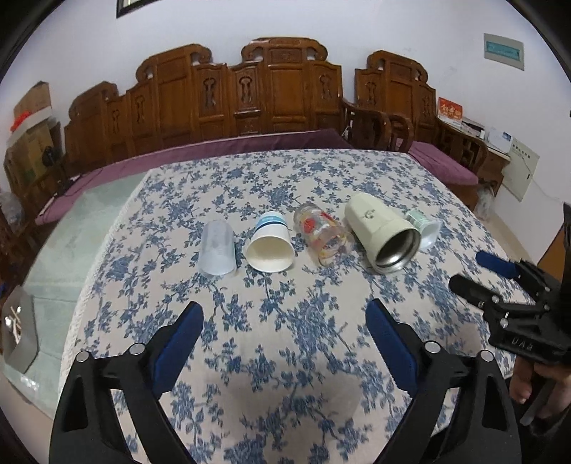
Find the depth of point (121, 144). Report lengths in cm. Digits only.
108.7
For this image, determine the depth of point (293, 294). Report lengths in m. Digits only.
0.312
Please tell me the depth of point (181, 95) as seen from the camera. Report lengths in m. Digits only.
1.019
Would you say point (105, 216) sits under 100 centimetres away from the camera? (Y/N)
Y
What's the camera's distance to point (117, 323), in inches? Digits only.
10.1
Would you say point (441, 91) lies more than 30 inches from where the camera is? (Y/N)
Y
